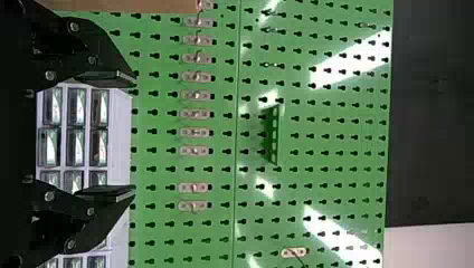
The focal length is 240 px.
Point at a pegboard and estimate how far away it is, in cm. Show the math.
Location: (293, 169)
Opposite edges: (133, 134), (387, 134)
Span in the image = 387 − 133 = 254 px
Actual span ≈ 84.0 cm
Depth = focal length × actual span / span in the image = 240 × 84.0 / 254 = 79.4 cm
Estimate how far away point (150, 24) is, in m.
0.702
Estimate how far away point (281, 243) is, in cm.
78.5
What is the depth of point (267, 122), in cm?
76.3
